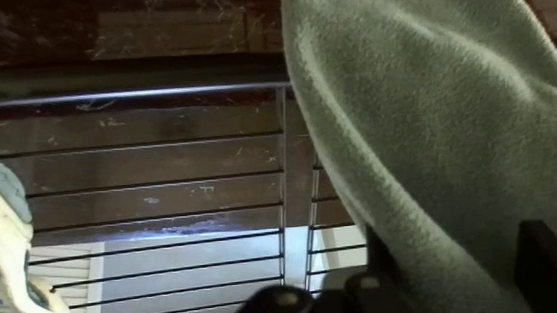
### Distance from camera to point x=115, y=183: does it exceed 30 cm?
Yes

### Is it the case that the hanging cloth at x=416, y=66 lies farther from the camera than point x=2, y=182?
No

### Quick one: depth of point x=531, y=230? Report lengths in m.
Around 0.15 m.

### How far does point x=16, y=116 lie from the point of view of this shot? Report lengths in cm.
43 cm or so.

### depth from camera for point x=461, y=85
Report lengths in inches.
It's roughly 7 in from the lens.

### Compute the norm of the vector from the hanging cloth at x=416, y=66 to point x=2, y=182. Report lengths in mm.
It's about 179 mm.

